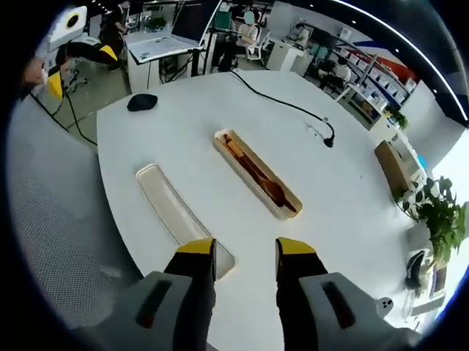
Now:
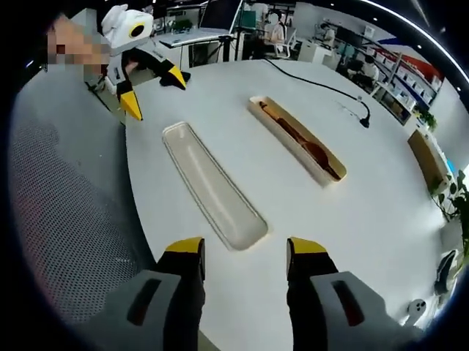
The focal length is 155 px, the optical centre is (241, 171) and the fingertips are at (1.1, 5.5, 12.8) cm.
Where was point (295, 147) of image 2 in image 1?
[255, 187]
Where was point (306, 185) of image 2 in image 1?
[266, 221]
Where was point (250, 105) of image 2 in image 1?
[215, 141]
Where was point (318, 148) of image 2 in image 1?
[277, 186]
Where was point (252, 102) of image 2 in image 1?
[217, 138]
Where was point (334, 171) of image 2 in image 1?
[291, 205]
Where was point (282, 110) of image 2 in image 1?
[246, 146]
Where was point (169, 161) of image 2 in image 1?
[147, 206]
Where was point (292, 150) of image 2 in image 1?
[253, 189]
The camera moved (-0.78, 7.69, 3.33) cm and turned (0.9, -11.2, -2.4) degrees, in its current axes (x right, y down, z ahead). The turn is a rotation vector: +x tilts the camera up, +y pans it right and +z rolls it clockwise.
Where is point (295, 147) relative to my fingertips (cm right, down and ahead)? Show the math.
Same point in image 1: (255, 187)
Lens distortion: small
Corrected for the turn = (255, 187) rotated by (-0.9, 11.2, 2.4) degrees = (286, 191)
Disparity in y = 191 − 147 = 44 px
Pixels from centre = 191 − 171 = 20 px
Depth = (focal length × move down − pixels from centre × move ahead) ÷ disparity = (155 × 7.69 − 20 × 3.33) ÷ 44 = (1191.95 − 66.6) ÷ 44 = 1125.35 ÷ 44 = 25.6 cm
Right of the camera ≈ 9.4 cm
Down from the camera ≈ -4.1 cm
Offset = (right, down, depth) − fingertips = (9.4, -4.1, 25.6) − (1.1, 5.5, 12.8) = (8.3, -9.6, 12.8) cm
Would the fingertips close on that exact spot? no
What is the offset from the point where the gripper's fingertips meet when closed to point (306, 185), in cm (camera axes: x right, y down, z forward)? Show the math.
Same point in image 1: (266, 221)
Lens distortion: small
Corrected for the turn = (266, 221) rotated by (-0.9, 11.2, 2.4) degrees = (296, 228)
Disparity in y = 228 − 185 = 43 px
Pixels from centre = 228 − 171 = 57 px
Depth = (focal length × move down − pixels from centre × move ahead) ÷ disparity = (155 × 7.69 − 57 × 3.33) ÷ 43 = (1191.95 − 189.81) ÷ 43 = 1002.14 ÷ 43 = 23.3 cm
Right of the camera ≈ 10.5 cm
Down from the camera ≈ 2.3 cm
Offset = (right, down, depth) − fingertips = (10.5, 2.3, 23.3) − (1.1, 5.5, 12.8) = (9.4, -3.2, 10.5) cm
Would the fingertips close on that exact spot? no
